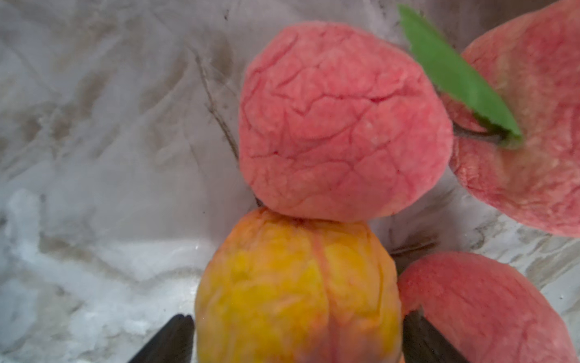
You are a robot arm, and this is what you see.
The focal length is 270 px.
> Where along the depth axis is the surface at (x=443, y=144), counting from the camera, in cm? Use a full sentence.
The surface at (x=443, y=144) lies at roughly 6.8 centimeters from the camera.
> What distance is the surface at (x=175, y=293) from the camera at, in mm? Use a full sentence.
The surface at (x=175, y=293) has a depth from the camera of 131 millimeters.
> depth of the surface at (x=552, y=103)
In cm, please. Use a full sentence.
Looking through the camera, the surface at (x=552, y=103) is about 6.7 centimeters away.
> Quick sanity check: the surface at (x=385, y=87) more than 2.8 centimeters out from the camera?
yes
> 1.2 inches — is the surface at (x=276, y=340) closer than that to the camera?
no
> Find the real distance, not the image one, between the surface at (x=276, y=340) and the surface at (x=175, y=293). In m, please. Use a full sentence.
The surface at (x=175, y=293) lies at a distance from the surface at (x=276, y=340) of about 0.081 meters.
